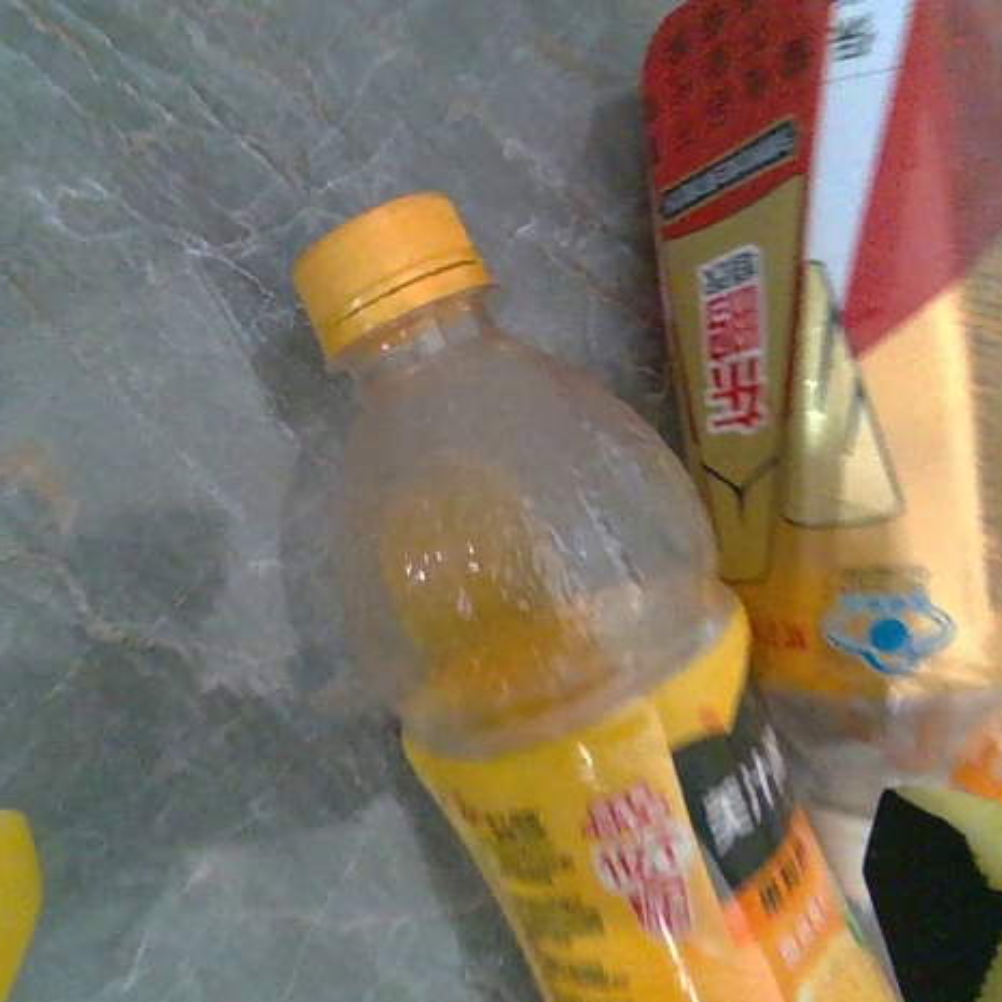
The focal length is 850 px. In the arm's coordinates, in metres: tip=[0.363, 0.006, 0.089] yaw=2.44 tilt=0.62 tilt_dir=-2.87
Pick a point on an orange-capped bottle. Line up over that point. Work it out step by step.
Orange-capped bottle: pixel (535, 649)
Spot straight below the gripper: (303, 717)
Error right in the image ~ 0.023 m
Error up in the image ~ 0.017 m
Image right, in the arm's axes = (cos(yaw), sin(yaw)) = (cos(2.44), sin(2.44)) = (-0.764, 0.645)
Image up, in the arm's axes = (-sin(yaw), cos(yaw)) = (-0.645, -0.764)
Move = error right * image right + error up * image up = 0.023 * (-0.764, 0.645) + 0.017 * (-0.645, -0.764) = (-0.029, 0.002) m
Goal = tip + move = (0.363, 0.006) + (-0.029, 0.002) = (0.334, 0.008) m
Length of the move = sqrt((-0.029)**2 + 0.002**2) = 0.029 m
Lined up to begin with (within 0.02 m)? 0.029 >= 0.02, so no
